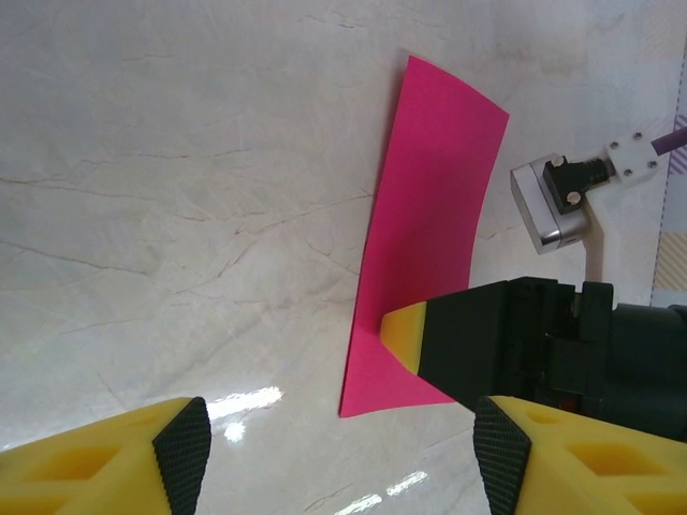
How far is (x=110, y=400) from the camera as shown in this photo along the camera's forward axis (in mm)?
148

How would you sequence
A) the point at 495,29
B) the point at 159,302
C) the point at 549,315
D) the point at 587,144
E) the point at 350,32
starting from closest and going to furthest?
the point at 159,302, the point at 549,315, the point at 350,32, the point at 495,29, the point at 587,144

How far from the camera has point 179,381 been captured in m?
0.164

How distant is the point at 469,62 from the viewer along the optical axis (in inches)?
10.25

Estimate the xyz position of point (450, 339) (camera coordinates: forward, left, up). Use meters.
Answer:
(0.187, -0.050, -0.036)

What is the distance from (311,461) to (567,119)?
33.9 centimetres

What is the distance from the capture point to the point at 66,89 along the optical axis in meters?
0.130

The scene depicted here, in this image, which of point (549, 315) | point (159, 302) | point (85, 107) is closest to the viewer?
point (85, 107)

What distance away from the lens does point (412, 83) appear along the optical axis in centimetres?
22.7

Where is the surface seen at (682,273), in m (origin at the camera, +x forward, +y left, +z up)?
(0.615, -0.509, -0.021)

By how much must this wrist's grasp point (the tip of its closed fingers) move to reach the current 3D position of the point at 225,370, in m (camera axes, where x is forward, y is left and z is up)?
(0.084, 0.048, -0.012)

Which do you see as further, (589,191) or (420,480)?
(420,480)

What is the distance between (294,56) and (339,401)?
16.9 cm

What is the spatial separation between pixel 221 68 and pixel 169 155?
0.040 m

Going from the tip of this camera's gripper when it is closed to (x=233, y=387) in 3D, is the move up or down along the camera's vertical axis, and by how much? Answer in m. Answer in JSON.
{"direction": "down", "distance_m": 0.020}

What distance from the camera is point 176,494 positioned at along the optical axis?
77 mm

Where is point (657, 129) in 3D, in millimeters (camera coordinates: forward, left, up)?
(529, -406, 165)

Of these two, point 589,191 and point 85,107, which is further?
point 589,191

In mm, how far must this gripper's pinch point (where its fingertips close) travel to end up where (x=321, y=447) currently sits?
140

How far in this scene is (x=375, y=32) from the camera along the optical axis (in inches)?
8.20

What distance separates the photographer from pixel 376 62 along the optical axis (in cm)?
21.1

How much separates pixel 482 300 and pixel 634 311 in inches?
2.40

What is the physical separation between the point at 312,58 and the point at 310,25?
0.045ft

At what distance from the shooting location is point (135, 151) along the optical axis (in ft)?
0.475

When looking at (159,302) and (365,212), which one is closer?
(159,302)

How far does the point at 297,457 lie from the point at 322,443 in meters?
0.016

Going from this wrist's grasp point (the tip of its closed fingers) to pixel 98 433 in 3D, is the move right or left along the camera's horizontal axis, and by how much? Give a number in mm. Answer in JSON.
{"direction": "left", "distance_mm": 42}
